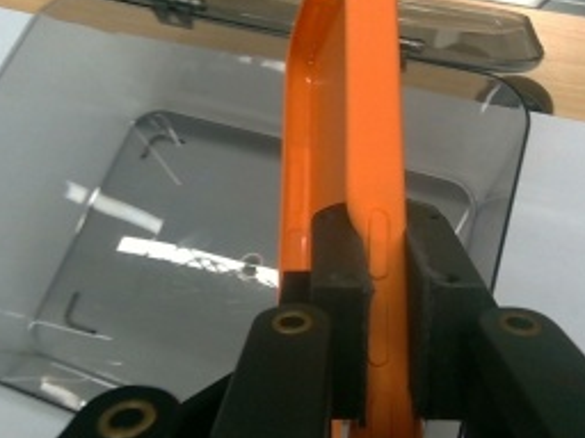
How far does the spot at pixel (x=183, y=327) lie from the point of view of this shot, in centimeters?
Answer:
27.8 cm
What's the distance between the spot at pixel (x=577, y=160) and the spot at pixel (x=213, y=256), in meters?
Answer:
0.219 m
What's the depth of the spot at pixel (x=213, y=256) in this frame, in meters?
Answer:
0.291 m
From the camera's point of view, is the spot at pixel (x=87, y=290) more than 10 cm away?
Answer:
yes
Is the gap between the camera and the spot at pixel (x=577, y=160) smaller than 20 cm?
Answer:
no
